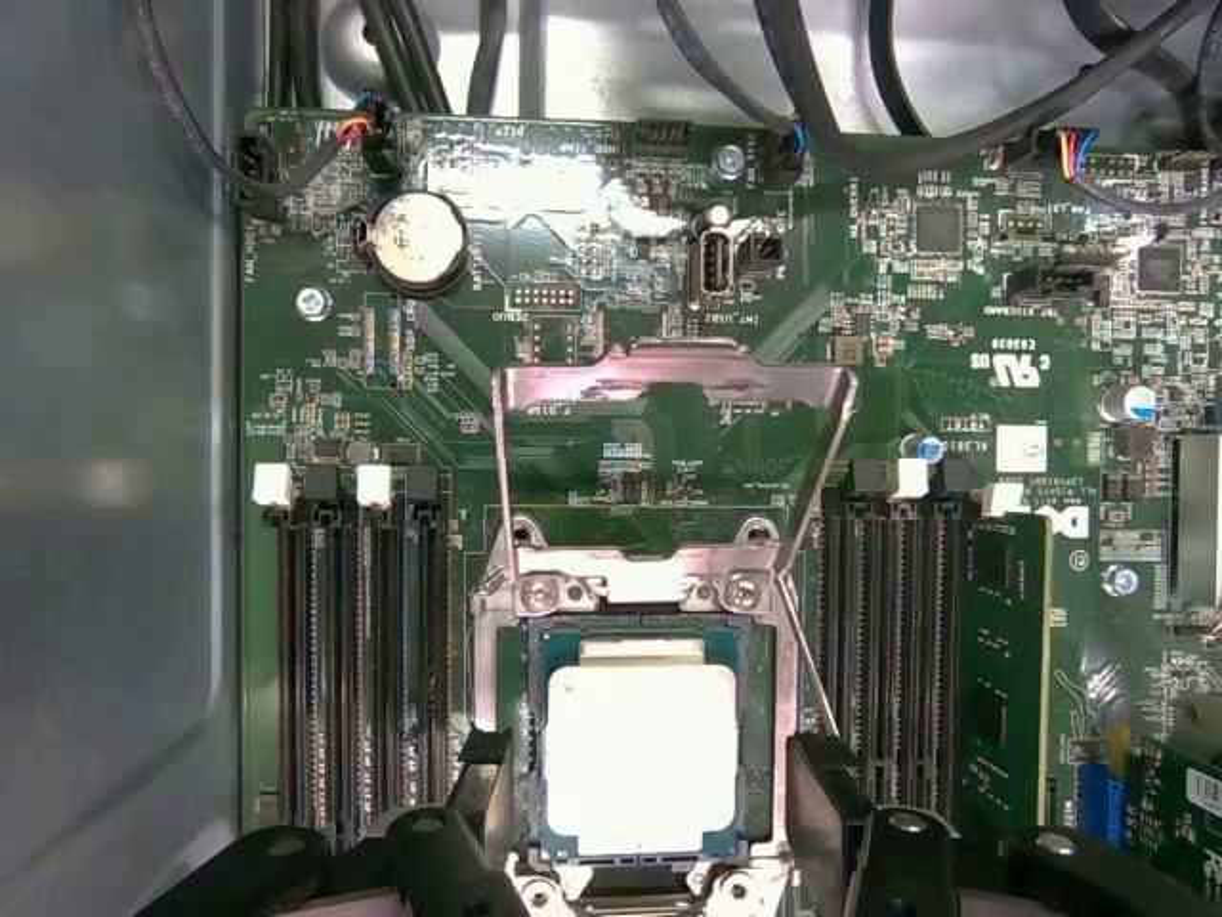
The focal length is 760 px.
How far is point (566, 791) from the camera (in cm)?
17.0
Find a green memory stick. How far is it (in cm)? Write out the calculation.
Pixel: (1003, 669)
Opposite edges: (996, 830), (1005, 523)
Apparent span = √((1005 − 996)² + (830 − 523)²) = 307 px
Physical span ≈ 6.8 cm
Depth = focal length × physical span ÷ apparent span = 760 × 6.8 ÷ 307 = 16.8 cm
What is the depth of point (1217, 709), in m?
0.158
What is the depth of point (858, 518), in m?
0.176
